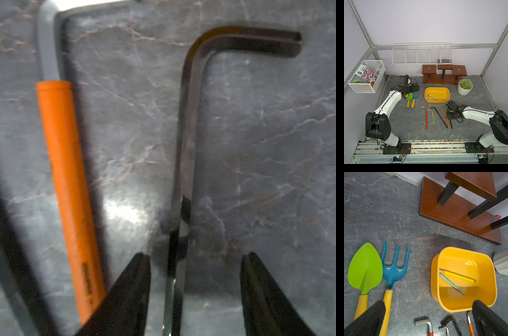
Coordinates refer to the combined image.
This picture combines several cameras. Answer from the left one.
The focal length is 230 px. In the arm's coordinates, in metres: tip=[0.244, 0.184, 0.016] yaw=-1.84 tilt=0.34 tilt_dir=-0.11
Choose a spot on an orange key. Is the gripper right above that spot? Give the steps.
Orange key: at (65, 167)
Going straight down, the gripper lands at: (194, 259)
Offset right in the picture ≈ -0.051 m
Offset up in the picture ≈ 0.042 m
Picture right, in the arm's axes = (cos(yaw), sin(yaw)) = (cos(-1.84), sin(-1.84)) = (-0.266, -0.964)
Picture up, in the arm's axes = (-sin(yaw), cos(yaw)) = (0.964, -0.266)
Move = offset right × picture right + offset up × picture up = -0.051 × (-0.266, -0.964) + 0.042 × (0.964, -0.266) = (0.054, 0.038) m
Goal = tip + move = (0.244, 0.184) + (0.054, 0.038) = (0.298, 0.222) m
Length of the move = √(0.054² + 0.038²) = 0.066 m
Lined up (within 0.02 m)? 0.066 ≥ 0.02, so no
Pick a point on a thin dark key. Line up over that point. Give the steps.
Thin dark key: at (185, 139)
Going straight down, the gripper lands at: (194, 259)
Offset right in the picture ≈ -0.005 m
Offset up in the picture ≈ 0.052 m
Picture right, in the arm's axes = (cos(yaw), sin(yaw)) = (cos(-1.84), sin(-1.84)) = (-0.266, -0.964)
Picture up, in the arm's axes = (-sin(yaw), cos(yaw)) = (0.964, -0.266)
Move = offset right × picture right + offset up × picture up = -0.005 × (-0.266, -0.964) + 0.052 × (0.964, -0.266) = (0.051, -0.009) m
Goal = tip + move = (0.244, 0.184) + (0.051, -0.009) = (0.295, 0.175) m
Length of the move = √(0.051² + (-0.009)²) = 0.052 m
Lined up to begin with (within 0.02 m)? 0.052 ≥ 0.02, so no
